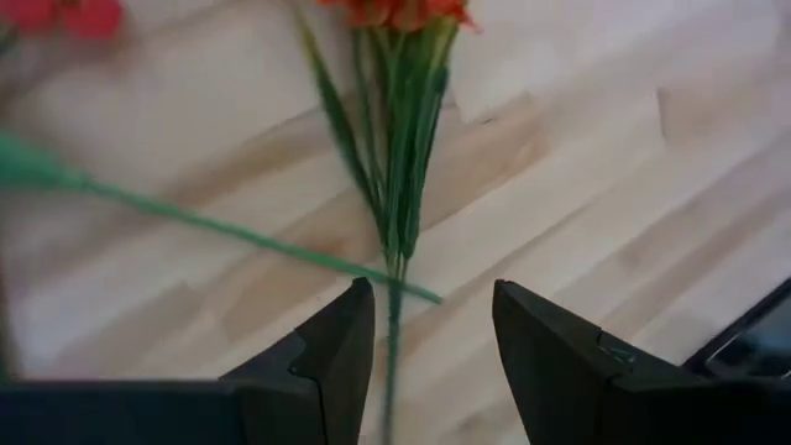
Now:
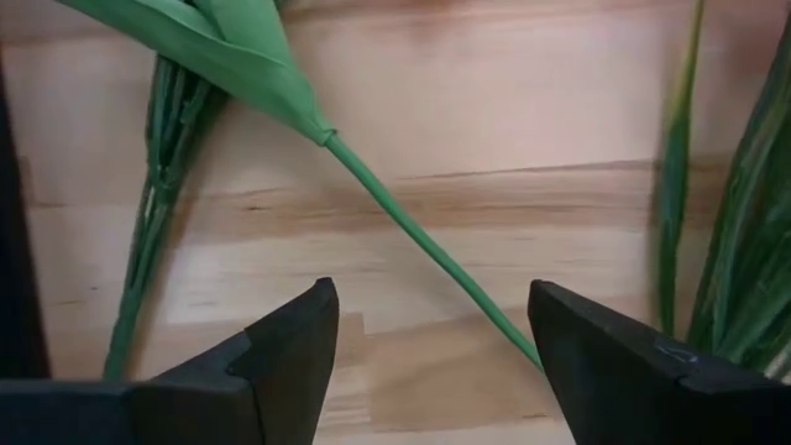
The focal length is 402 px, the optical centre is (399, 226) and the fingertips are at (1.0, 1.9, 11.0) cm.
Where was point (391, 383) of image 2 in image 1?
[229, 310]
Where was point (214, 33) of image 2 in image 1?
out of view
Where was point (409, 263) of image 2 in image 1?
[194, 238]
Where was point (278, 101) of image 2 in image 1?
[37, 177]
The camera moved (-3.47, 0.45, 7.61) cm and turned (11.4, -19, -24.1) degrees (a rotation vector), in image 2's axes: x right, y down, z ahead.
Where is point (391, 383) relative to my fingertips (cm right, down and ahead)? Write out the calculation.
Match in image 1: (229, 310)
Lens distortion: small
Without the rotation = (229, 310) rotated by (-11.4, 19, 24.1) degrees = (330, 336)
Shift in x = 330 - 391 = -61 px
Pixels from centre = 330 - 399 = -69 px
Depth = (focal length × move right - pixels from centre × move ahead) / shift = (402 × (-3.47) - (-69) × 7.61) / (-61) = (-1394.94 - (-525.09)) / (-61) = -869.85 / (-61) = 14.3 cm
Right of the camera = (x - centre x) × depth / focal length = (391 - 399) × 14.3 / 402 = -0.3 cm
Down from the camera = (y - centre y) × depth / focal length = (383 - 226) × 14.3 / 402 = 5.6 cm
From the fingertips = (right, down, depth) - fingertips = (-0.3, 5.6, 14.3) - (1.0, 1.9, 11.0) = (-1.3, 3.7, 3.3) cm
Between the fingers? no
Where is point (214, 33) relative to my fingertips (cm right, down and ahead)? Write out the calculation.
Match in image 1: out of view, so can't triangulate
Depth ≈ 10.3 cm
Right of the camera = (x - centre x) × depth / focal length = (214 - 399) × 10.3 / 402 = -4.7 cm
Down from the camera = (y - centre y) × depth / focal length = (33 - 226) × 10.3 / 402 = -4.9 cm
From the fingertips = (right, down, depth) - fingertips = (-4.7, -4.9, 10.3) - (1.0, 1.9, 11.0) = (-5.7, -6.8, -0.7) cm
Between the fingers? no
